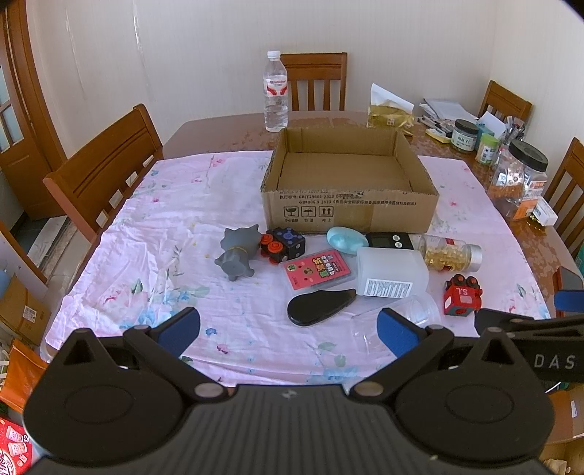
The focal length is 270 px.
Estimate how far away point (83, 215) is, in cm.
45.7
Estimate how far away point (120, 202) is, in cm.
50.4
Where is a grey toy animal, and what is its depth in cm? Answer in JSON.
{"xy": [240, 243], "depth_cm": 35.1}
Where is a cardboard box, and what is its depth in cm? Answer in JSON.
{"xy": [364, 180], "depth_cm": 48.2}
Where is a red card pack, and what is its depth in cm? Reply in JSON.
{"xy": [325, 266], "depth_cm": 35.2}
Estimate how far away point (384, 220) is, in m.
0.376
